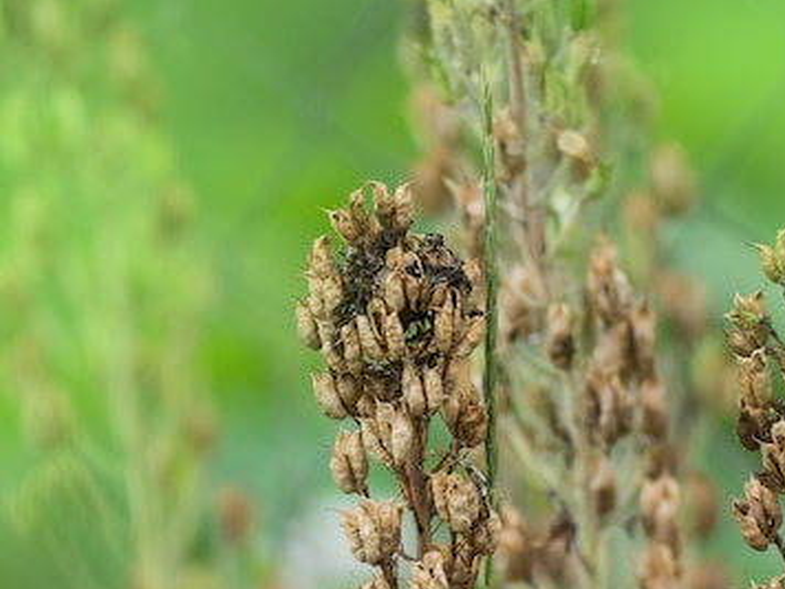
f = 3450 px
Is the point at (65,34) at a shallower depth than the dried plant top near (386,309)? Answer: no
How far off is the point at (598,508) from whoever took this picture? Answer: About 55.5 cm from the camera.
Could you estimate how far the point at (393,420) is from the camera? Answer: The point at (393,420) sits about 44.3 cm away.
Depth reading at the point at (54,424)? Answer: About 72.1 cm.
